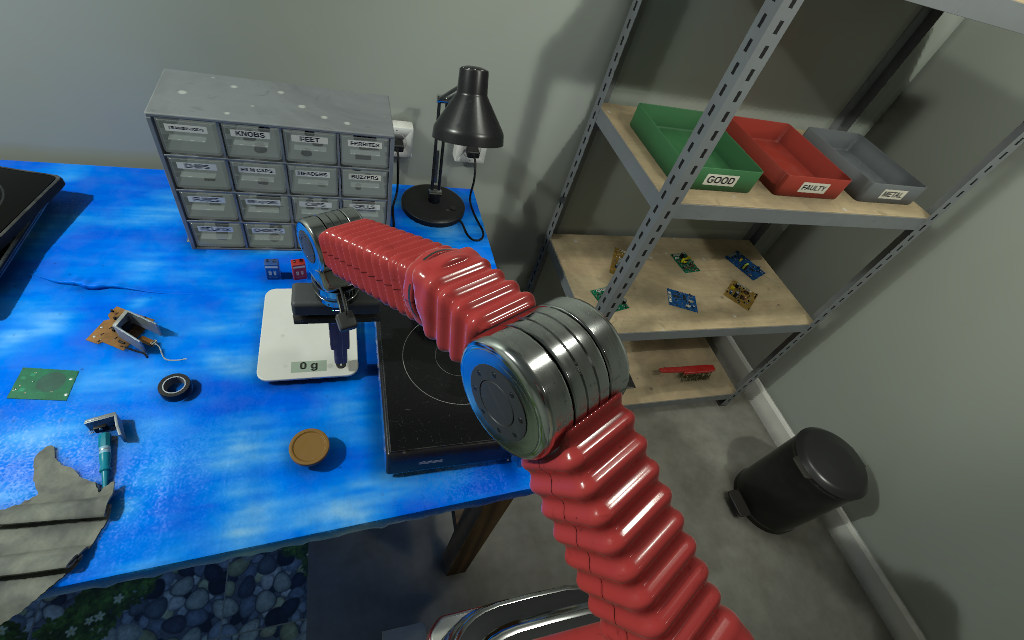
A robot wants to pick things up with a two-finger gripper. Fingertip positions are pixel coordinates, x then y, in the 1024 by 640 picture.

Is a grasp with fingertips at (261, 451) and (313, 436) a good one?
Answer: No

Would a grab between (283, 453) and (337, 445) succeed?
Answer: Yes

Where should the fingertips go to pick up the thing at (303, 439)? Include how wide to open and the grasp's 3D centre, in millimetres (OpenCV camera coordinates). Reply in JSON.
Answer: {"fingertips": [[284, 459], [336, 445]], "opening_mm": 79, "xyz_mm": [-329, 217, 768]}

